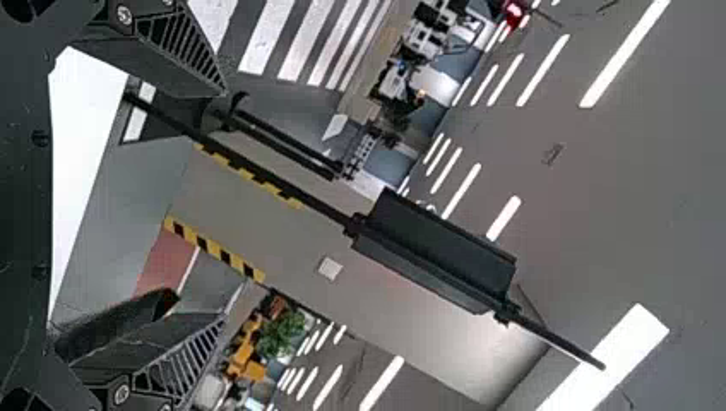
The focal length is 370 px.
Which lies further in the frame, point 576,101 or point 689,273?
point 576,101

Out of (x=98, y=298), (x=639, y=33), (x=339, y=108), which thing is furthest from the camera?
(x=339, y=108)

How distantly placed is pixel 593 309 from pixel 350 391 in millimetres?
4364

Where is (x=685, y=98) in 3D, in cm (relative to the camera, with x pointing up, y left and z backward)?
(72.9, -222.0, -252.9)

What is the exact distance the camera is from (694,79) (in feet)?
8.410

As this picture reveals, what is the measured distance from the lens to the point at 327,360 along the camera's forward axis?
7934 millimetres

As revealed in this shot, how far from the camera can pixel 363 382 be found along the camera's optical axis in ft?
17.410

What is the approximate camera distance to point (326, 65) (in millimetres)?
4186

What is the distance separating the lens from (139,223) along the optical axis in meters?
2.246

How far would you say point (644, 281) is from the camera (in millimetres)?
2030

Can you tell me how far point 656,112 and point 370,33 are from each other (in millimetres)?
3965

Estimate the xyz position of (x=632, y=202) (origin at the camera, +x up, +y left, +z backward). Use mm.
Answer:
(8, -1797, -2452)

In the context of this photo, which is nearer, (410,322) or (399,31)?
(410,322)

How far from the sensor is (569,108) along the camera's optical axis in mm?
4213

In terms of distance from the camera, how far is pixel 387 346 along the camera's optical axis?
2.535 m

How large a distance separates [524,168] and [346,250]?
3.005 m

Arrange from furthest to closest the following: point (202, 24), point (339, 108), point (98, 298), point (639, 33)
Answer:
point (339, 108) > point (639, 33) > point (98, 298) > point (202, 24)

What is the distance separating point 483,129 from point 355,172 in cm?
632.1

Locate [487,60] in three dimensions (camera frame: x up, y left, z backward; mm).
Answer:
(4483, -3858, -11521)

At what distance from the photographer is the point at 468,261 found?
1.666 metres

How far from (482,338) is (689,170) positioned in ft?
5.283

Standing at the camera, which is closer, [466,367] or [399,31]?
[466,367]

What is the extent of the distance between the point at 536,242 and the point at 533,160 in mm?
1427
